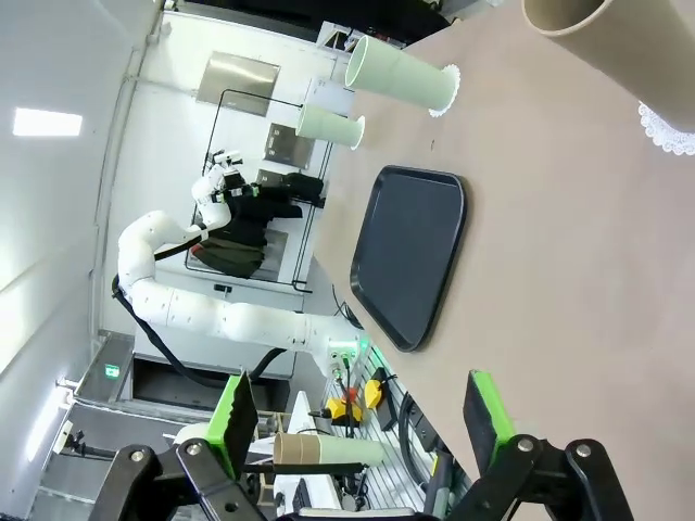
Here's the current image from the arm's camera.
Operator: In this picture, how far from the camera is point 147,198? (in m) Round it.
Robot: 3.9
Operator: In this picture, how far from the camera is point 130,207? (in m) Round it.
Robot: 3.9
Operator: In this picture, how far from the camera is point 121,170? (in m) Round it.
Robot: 3.8
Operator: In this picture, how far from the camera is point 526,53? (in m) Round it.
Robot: 0.4
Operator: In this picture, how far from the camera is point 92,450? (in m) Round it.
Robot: 0.6
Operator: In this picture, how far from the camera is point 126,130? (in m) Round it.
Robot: 3.7
